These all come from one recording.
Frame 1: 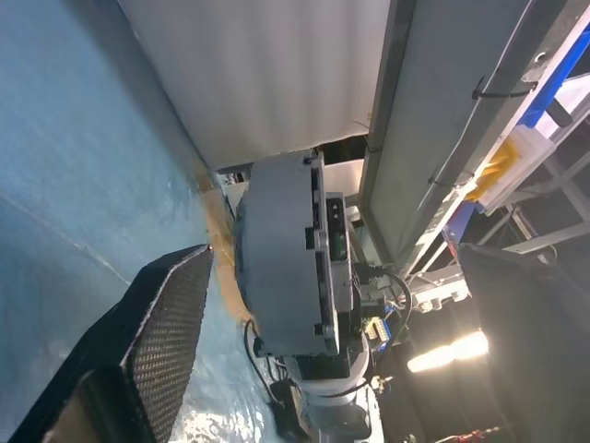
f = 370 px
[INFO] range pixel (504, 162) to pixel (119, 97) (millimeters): 634
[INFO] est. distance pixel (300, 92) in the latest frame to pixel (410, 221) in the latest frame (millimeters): 365
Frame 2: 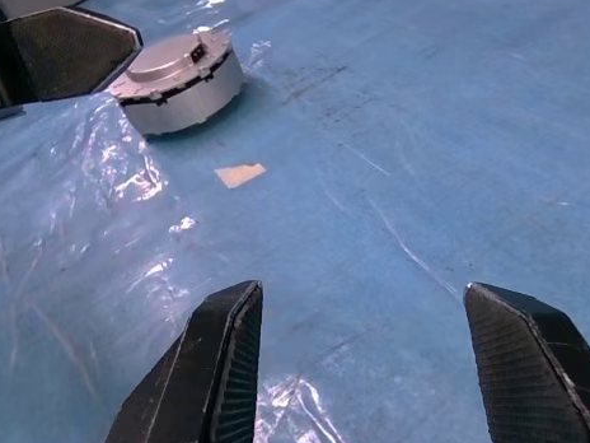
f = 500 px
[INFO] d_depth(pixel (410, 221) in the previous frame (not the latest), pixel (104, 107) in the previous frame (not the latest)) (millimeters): 411
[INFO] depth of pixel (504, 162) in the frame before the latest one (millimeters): 650
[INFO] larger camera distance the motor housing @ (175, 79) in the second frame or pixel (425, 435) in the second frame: motor housing @ (175, 79) in the second frame
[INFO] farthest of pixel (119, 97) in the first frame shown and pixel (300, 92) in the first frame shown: pixel (300, 92) in the first frame shown
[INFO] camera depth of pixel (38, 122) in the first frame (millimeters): 220
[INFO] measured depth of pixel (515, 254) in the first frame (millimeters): 86
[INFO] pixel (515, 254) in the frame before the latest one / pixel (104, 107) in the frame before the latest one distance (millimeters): 380
